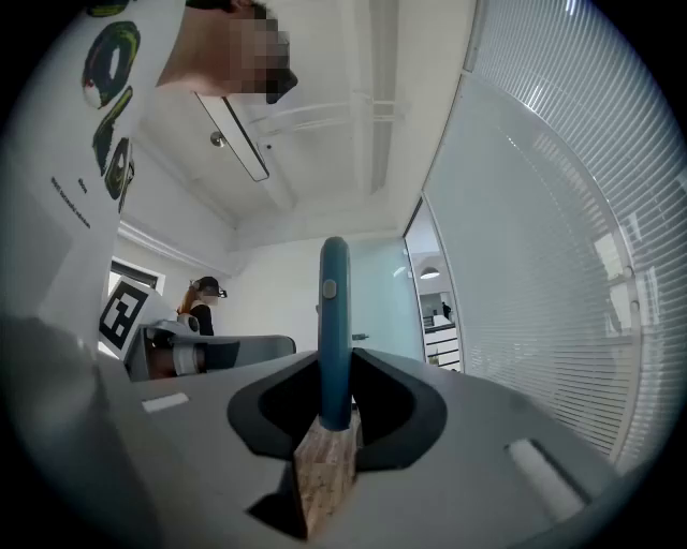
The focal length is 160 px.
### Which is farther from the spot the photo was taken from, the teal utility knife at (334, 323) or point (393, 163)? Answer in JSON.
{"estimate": "point (393, 163)"}

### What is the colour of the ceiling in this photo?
The ceiling is white.

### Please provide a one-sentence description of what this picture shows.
A fisheye view from a gripper shows its dark jaws around an upright blue-teal object in a bright white room, with one person close by at the upper left and another wearing a dark cap in the background.

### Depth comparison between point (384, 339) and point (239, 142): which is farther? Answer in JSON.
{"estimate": "point (384, 339)"}

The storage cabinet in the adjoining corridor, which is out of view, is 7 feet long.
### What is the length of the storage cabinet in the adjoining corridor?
The storage cabinet is 7 feet long.

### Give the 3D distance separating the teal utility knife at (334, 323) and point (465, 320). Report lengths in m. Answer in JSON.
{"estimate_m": 1.35}

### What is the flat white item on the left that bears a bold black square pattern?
It is a printed visual marker, similar to a fiducial tag.

